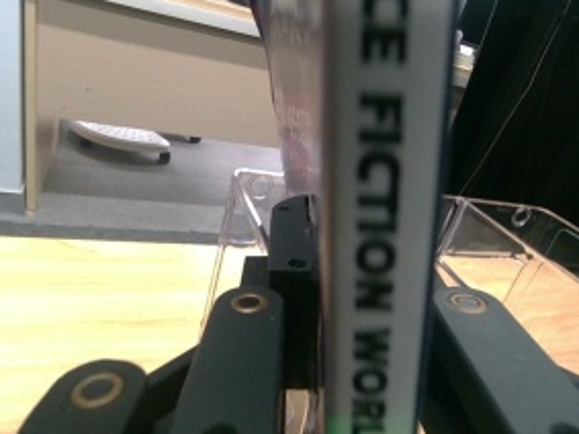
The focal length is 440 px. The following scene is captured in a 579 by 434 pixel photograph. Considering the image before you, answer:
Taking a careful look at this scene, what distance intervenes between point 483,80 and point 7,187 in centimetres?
151.0

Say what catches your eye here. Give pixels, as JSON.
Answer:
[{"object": "clear organiser", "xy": [557, 271]}]

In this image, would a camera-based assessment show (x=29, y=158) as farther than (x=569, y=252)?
Yes

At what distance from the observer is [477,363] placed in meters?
0.061

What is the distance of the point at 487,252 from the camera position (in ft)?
0.927

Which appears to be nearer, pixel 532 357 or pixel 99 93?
pixel 532 357

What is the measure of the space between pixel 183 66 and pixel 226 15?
194 mm

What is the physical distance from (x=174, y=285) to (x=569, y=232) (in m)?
0.293

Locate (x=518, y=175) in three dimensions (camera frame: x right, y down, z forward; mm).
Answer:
(784, -144, 1520)

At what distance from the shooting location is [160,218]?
1.519 metres

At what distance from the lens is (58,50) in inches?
45.89

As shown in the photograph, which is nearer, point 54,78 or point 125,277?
point 125,277

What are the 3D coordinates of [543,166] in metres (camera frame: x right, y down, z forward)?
(0.864, -0.171, 1.510)

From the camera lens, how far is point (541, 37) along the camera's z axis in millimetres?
1285

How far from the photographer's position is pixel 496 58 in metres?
1.386

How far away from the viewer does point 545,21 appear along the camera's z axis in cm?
126.9

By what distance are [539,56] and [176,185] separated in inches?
51.83

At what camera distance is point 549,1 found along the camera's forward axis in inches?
49.29
